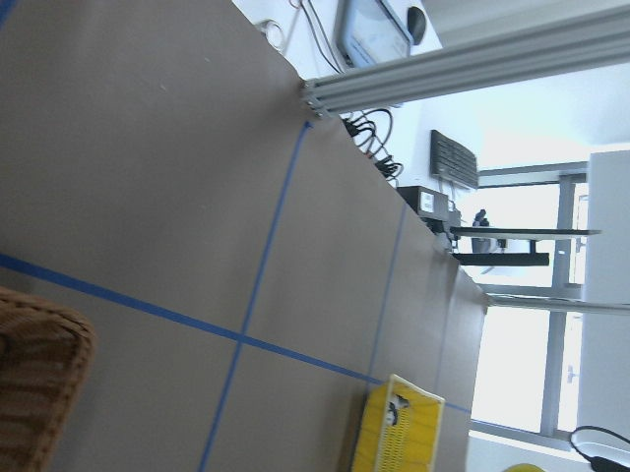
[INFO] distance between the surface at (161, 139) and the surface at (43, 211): 0.168 metres
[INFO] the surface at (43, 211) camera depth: 0.429 metres
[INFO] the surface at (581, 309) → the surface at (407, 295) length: 0.660 metres
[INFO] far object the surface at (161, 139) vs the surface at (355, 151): The surface at (355, 151)
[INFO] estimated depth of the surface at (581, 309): 1.393 metres
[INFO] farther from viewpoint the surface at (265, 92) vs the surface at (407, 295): The surface at (407, 295)
